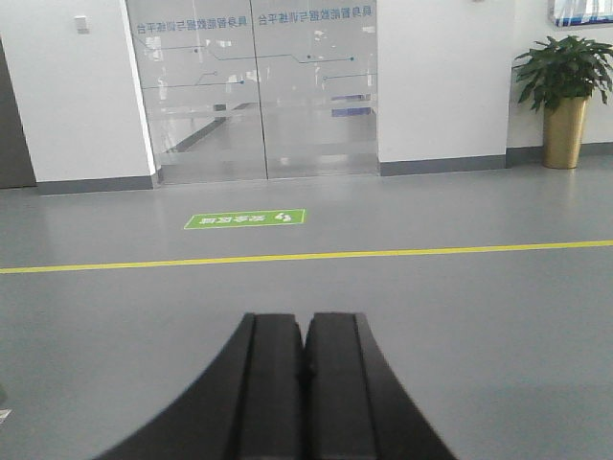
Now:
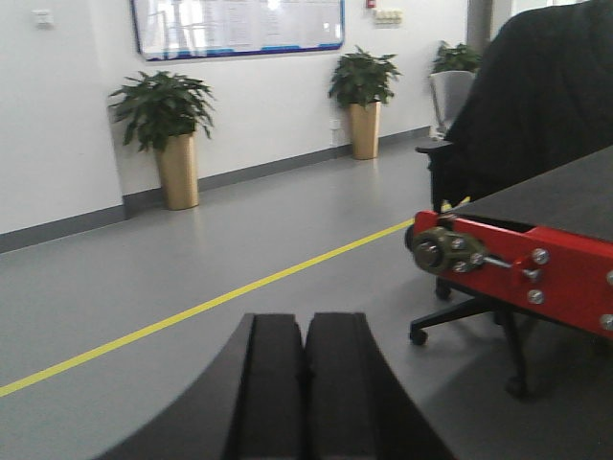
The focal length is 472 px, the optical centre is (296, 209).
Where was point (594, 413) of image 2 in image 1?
out of view
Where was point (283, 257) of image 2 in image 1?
[466, 232]
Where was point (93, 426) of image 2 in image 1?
hidden
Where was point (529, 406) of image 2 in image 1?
out of view
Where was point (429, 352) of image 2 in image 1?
out of view
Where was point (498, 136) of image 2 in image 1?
out of view
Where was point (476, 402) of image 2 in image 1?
out of view
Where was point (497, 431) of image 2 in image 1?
out of view
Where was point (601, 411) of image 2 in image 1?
out of view
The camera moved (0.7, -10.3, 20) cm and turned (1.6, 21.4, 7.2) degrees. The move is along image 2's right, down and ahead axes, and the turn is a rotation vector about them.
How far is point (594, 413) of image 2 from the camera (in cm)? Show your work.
Match in image 1: out of view, so can't triangulate
Depth by eye ≈ 131.2 cm
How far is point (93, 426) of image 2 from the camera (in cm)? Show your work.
Match in image 1: hidden, so can't triangulate
Depth by eye ≈ 139.5 cm
